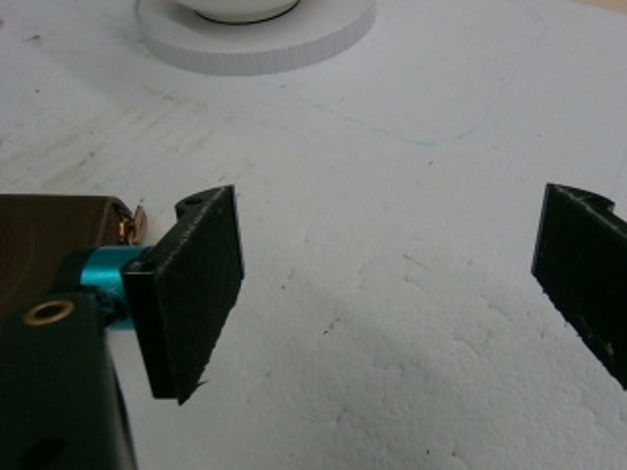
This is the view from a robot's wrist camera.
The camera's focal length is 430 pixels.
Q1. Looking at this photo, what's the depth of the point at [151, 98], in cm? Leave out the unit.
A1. 25.5

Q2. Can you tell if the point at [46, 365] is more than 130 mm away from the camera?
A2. no

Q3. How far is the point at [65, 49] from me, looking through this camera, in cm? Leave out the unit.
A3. 29.7

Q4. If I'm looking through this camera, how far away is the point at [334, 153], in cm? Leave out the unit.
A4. 21.3

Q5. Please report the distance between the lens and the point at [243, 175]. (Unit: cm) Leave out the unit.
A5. 20.9

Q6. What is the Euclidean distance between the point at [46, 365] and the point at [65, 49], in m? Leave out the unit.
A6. 0.304

